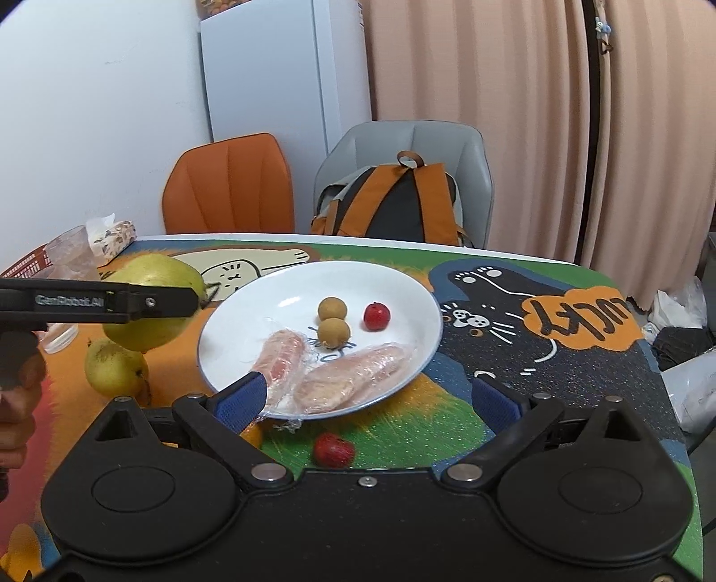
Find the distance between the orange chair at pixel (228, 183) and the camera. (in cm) 106.5 cm
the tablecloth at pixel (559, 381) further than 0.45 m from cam No
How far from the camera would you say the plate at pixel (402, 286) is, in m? 0.321 m
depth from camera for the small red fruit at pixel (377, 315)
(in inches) 11.9 in
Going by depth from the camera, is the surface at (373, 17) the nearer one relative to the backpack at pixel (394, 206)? No
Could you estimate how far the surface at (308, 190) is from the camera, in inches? 44.5 in
